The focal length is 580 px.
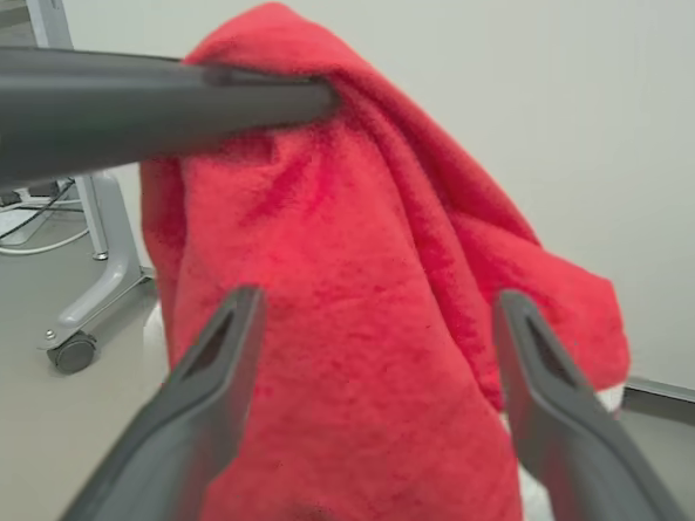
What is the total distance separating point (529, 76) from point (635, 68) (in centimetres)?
10.1

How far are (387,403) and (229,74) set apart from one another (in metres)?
0.072

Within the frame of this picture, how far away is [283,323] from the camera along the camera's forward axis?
0.116m

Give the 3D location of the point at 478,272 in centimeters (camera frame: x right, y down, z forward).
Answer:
(3.2, 0.3, 13.8)

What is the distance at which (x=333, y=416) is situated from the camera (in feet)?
0.378

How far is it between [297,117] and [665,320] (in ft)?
2.197

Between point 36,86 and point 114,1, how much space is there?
0.715m

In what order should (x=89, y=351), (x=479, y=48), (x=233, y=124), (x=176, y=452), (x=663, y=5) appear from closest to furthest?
(x=176, y=452) → (x=233, y=124) → (x=663, y=5) → (x=479, y=48) → (x=89, y=351)

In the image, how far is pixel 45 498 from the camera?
0.678m

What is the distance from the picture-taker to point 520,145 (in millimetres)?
616

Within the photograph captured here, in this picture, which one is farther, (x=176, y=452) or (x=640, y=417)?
(x=640, y=417)

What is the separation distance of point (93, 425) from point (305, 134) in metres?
0.770

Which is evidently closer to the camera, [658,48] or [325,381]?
[325,381]

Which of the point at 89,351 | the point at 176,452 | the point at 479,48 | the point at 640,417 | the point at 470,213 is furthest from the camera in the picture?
the point at 89,351

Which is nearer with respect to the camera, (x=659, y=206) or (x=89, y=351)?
(x=659, y=206)

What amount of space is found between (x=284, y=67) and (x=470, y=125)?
1.781 feet

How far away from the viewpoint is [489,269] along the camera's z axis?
13.8 cm

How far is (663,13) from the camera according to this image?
1.656 feet

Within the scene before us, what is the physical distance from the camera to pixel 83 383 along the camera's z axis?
837 mm

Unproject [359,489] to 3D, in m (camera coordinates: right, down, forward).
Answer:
(0.002, 0.047, 0.116)

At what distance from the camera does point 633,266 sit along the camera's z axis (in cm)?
63.6

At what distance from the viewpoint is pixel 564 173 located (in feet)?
2.009

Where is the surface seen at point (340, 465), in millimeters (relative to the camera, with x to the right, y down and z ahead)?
(-2, 42, 116)
